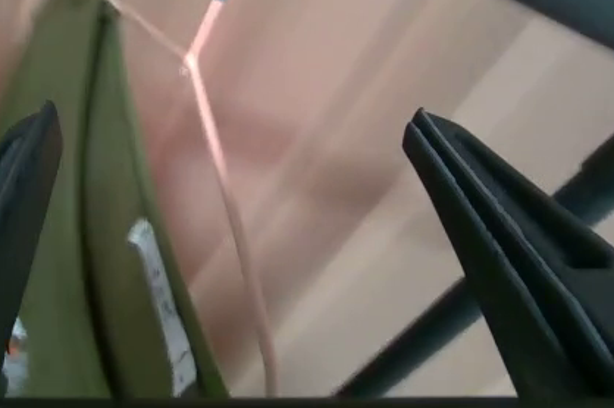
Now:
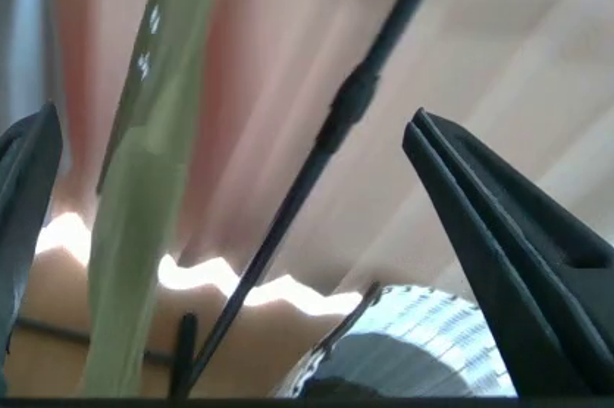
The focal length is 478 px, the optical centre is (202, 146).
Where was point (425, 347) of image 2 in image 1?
out of view
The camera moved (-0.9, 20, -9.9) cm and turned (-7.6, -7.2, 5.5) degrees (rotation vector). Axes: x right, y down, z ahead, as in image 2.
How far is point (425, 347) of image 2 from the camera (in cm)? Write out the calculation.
Same point in image 1: out of view, so can't triangulate
Estimated depth ≈ 84.3 cm
